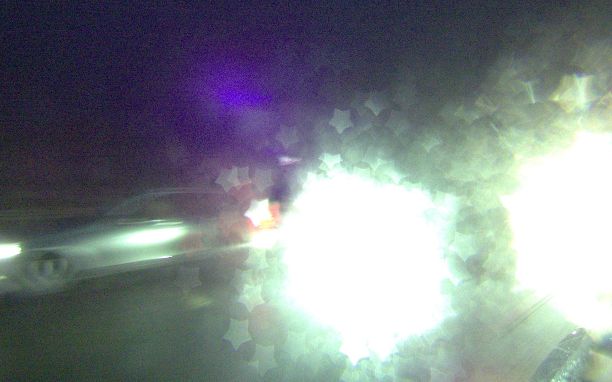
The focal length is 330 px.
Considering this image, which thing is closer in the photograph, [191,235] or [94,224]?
[94,224]

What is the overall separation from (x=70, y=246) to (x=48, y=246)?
35cm

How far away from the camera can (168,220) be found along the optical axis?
5259 millimetres

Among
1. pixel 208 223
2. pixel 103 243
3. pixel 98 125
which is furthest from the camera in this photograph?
pixel 98 125

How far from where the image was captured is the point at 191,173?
31.4m

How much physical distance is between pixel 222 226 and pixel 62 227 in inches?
92.6

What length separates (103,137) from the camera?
140 ft

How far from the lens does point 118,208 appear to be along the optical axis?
197 inches

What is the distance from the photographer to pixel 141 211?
5.11 m

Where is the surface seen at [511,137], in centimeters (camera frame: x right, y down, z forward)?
(4844, -1228, 7803)

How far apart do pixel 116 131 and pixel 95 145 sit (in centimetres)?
319

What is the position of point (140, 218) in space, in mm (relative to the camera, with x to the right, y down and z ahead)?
(-2595, 409, 5128)

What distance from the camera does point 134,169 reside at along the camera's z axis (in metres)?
44.0

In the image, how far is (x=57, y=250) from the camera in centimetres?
451

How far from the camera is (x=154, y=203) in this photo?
18.3 feet

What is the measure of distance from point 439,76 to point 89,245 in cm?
501

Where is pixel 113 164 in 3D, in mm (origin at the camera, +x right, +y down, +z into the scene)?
(-26392, -3518, 44669)

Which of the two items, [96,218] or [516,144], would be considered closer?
[96,218]

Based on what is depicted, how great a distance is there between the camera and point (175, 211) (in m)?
5.41

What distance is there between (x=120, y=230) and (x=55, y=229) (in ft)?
2.72

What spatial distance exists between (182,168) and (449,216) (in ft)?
99.7

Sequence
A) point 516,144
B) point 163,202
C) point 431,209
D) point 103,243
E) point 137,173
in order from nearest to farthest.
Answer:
point 431,209, point 103,243, point 163,202, point 137,173, point 516,144
